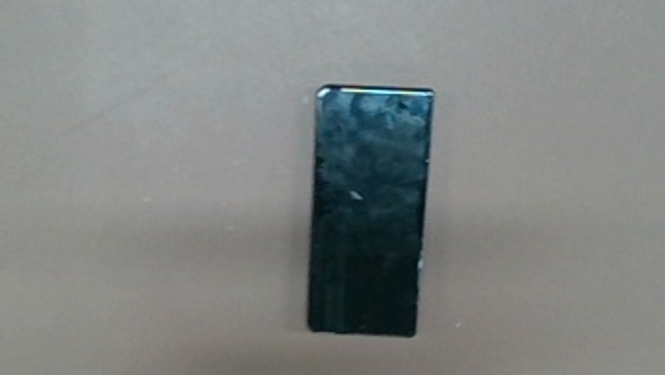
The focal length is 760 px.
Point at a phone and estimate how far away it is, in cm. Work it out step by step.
Position in the image: (373, 131)
Endpoints: (364, 332), (375, 86)
Size in the image = √((375 - 364)² + (332 - 86)²) = 246 px
Actual size ≈ 15.6 cm
Depth = focal length × actual size / size in the image = 760 × 15.6 / 246 = 48.2 cm
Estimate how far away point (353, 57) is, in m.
0.462
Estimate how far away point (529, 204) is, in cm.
48.5
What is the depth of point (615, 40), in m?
0.462
